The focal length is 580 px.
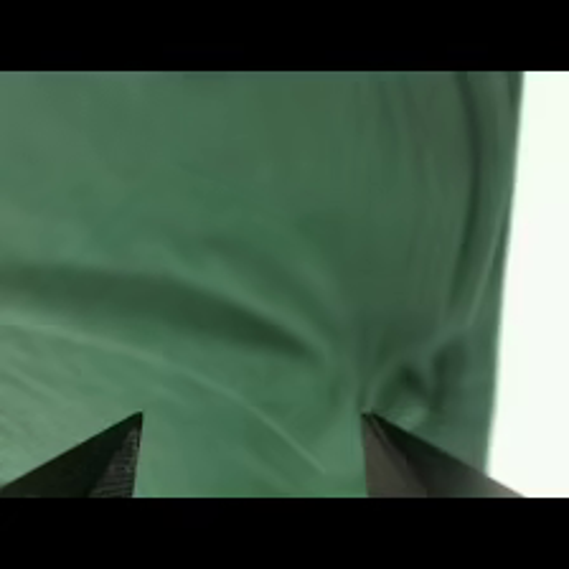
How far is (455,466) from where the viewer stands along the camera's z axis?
0.150 metres

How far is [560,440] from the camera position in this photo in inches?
8.26

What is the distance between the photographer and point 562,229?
0.170 m

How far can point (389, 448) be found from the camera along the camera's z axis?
167 millimetres

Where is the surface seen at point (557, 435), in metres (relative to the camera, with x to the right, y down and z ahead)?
(0.111, 0.043, 0.209)

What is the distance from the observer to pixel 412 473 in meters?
0.151

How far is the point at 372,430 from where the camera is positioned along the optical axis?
0.183 metres

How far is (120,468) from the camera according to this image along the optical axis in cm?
17.0

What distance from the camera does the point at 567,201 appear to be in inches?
6.51

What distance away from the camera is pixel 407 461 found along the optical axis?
15.5 centimetres
